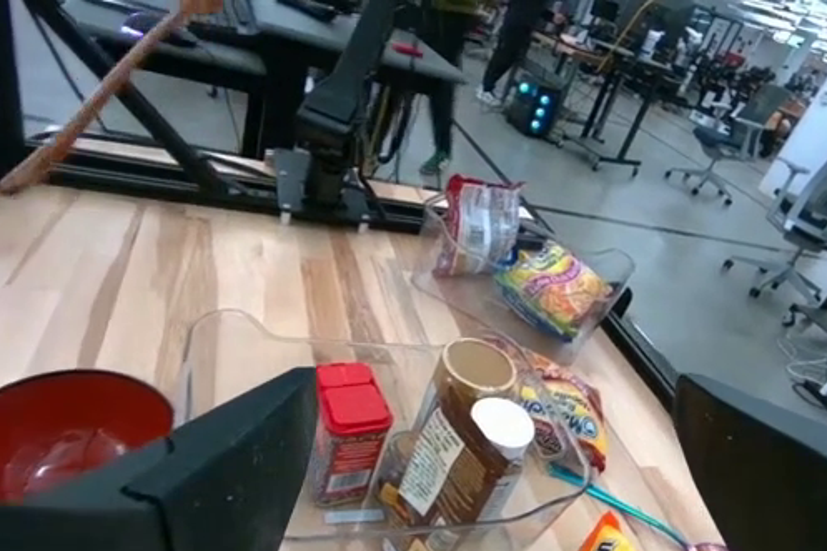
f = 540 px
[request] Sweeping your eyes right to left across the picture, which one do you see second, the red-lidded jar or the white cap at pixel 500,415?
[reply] The red-lidded jar
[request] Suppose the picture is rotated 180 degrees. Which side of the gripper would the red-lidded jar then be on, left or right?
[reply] Right
